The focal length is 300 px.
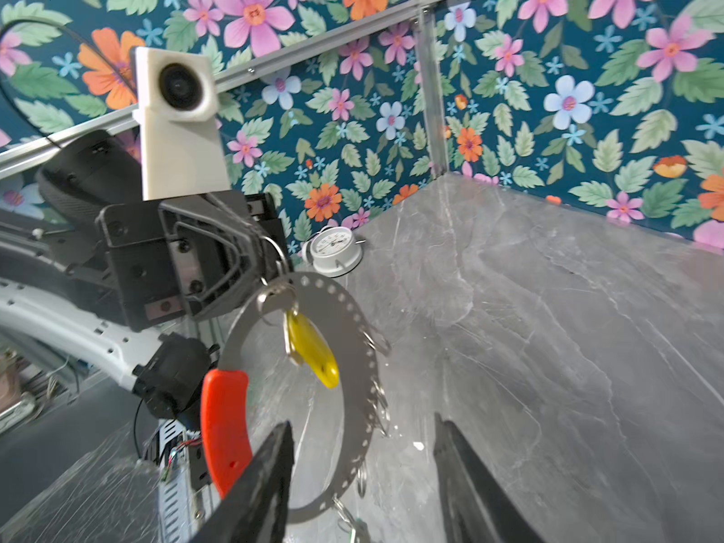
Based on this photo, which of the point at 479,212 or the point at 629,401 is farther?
the point at 479,212

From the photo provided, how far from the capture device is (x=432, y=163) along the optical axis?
3.041 feet

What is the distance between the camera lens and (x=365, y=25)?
66.0 centimetres

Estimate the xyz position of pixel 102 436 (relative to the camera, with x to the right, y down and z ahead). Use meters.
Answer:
(-0.436, 0.260, 0.522)

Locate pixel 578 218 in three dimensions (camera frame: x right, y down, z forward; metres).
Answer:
(0.420, -0.097, 0.590)

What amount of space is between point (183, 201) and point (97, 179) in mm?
104

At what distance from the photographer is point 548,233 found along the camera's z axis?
585mm

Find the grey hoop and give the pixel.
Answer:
[365, 358]

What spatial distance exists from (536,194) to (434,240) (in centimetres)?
27.4

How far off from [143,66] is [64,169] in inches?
4.14

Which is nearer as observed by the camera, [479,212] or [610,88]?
[610,88]

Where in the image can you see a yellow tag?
(311, 347)

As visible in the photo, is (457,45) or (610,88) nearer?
(610,88)

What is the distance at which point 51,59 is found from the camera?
1.530 feet

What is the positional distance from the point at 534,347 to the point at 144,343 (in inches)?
20.45

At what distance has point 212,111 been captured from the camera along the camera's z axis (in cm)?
17.6

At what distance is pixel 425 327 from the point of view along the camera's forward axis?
506mm

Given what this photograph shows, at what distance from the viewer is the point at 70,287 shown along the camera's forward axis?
10.18 inches

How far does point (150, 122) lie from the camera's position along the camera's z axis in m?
0.16
